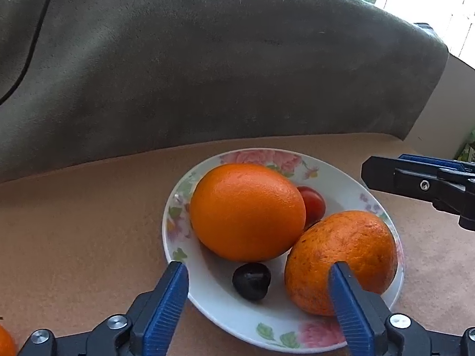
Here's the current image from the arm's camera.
Operator: If the photo is cropped starting at the lower edge, would the dark fruit at (252, 278) be removed before the tangerine at (247, 212)?
Options: yes | no
Robot: yes
Operator: Is the arm more likely to bump nearby things while moving the dark fruit at (252, 278) than while moving the tangerine at (247, 212)?
Options: no | yes
Robot: no
